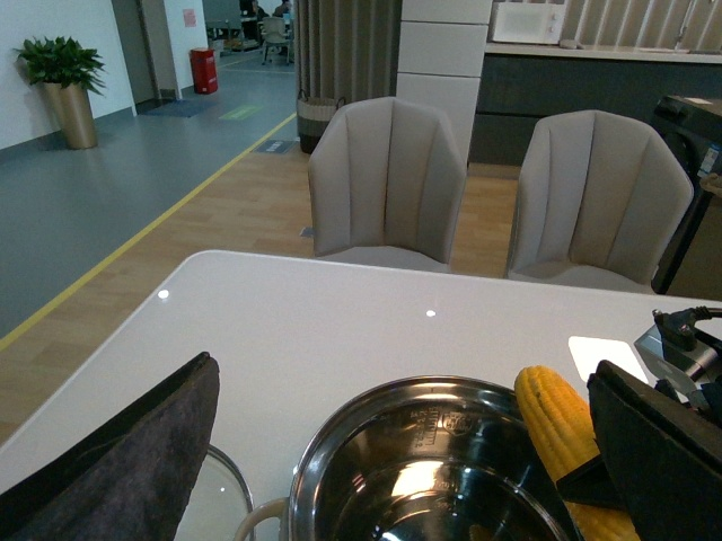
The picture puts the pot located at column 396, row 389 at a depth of 37.8 centimeters.
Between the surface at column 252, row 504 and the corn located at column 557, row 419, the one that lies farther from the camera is the surface at column 252, row 504.
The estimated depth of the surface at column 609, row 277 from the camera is 137.4 centimeters.
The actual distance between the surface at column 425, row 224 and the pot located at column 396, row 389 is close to 110.2 centimeters.
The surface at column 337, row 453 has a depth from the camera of 34.0 centimeters.
